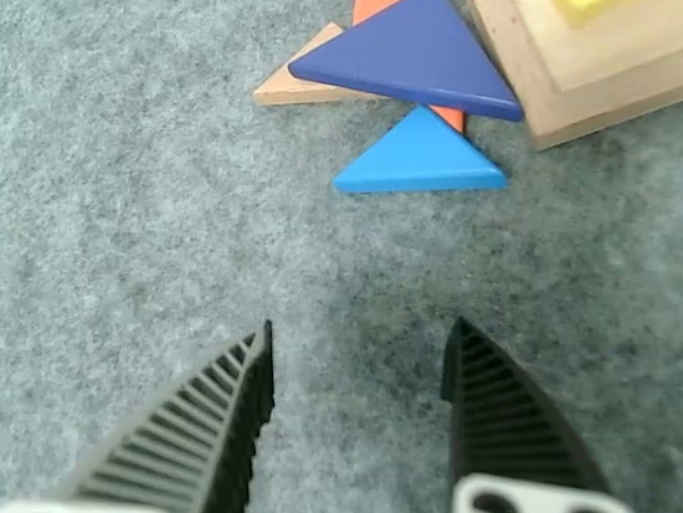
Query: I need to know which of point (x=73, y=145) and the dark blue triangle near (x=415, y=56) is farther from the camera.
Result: Point (x=73, y=145).
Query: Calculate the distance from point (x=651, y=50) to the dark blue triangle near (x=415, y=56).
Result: Around 5.4 cm.
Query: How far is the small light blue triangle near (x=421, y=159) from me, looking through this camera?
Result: Around 14.1 cm.
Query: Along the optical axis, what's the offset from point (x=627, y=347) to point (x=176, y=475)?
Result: Around -5.0 cm.
